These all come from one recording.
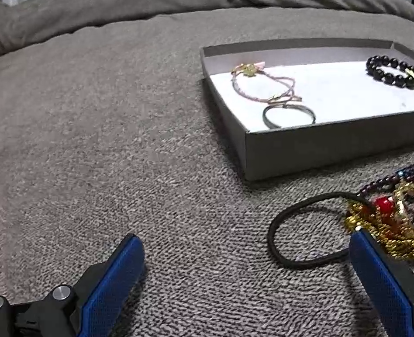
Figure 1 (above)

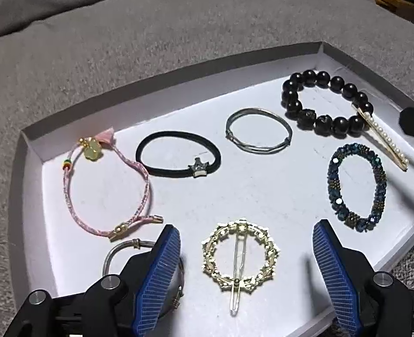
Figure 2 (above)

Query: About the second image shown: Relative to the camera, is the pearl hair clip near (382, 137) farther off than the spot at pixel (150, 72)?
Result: nope
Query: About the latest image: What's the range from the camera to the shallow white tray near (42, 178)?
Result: I'd say 7 in.
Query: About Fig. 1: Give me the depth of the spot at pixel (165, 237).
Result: 6 in.
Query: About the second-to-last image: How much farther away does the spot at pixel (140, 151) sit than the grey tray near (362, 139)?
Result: The spot at pixel (140, 151) sits 2 in further back.
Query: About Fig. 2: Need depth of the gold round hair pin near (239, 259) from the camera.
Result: Somewhere near 5 in.
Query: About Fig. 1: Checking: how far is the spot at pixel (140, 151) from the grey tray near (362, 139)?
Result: It comes to 6 in.
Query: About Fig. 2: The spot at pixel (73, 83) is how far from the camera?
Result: 11 in, roughly.
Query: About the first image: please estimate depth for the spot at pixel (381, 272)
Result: I'd say 3 in.
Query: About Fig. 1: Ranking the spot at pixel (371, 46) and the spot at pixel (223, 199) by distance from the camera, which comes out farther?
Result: That's the spot at pixel (371, 46).
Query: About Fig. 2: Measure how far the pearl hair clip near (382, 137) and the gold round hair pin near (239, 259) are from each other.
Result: Estimated: 6 in.
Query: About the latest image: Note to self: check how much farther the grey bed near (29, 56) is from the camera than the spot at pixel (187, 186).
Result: The gap is 6 in.
